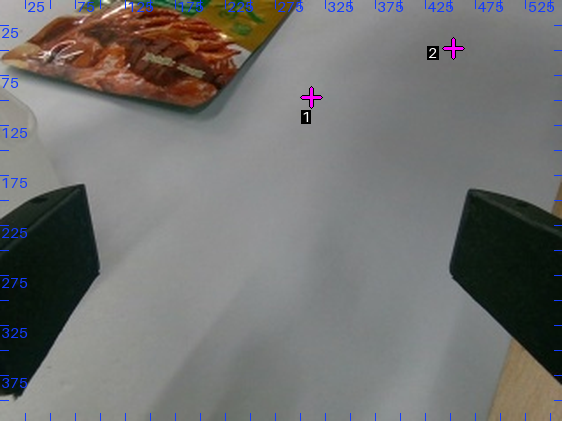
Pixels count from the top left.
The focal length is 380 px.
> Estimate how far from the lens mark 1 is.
9.5 inches
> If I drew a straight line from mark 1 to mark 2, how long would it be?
4.7 inches
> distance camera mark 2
11.1 inches
